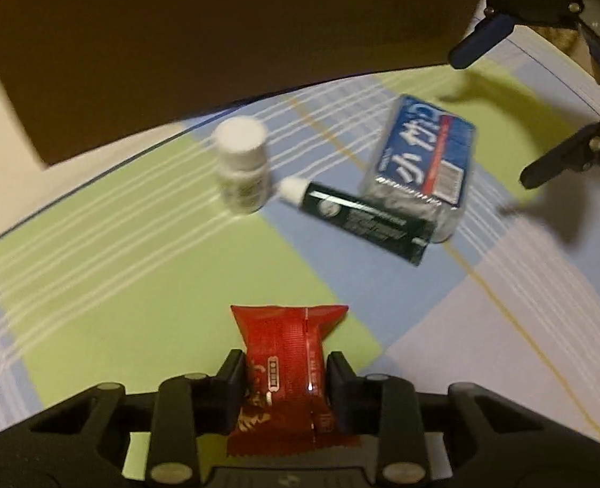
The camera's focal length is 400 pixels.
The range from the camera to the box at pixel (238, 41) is 0.20m.
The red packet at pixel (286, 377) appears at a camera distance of 0.14m.
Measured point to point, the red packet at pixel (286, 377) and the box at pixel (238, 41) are 0.18m apart.
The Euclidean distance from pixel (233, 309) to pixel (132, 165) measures 0.11m.
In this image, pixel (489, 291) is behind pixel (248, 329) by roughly 0.04m.
